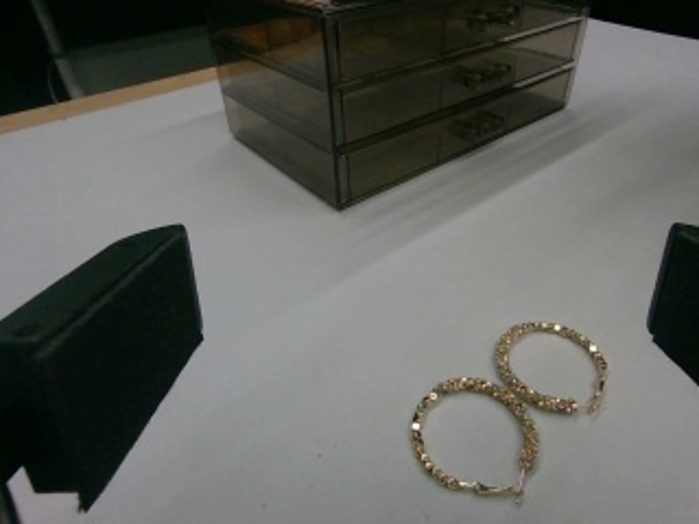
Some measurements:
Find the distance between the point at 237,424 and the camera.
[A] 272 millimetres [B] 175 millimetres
B
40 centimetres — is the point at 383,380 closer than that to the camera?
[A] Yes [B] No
A
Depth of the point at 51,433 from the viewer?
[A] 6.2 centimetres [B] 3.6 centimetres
A
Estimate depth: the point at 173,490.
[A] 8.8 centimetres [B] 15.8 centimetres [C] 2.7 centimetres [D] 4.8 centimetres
B
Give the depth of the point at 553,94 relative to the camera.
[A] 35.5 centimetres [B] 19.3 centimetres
A
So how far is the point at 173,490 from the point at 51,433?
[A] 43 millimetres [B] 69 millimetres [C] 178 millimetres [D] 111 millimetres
D
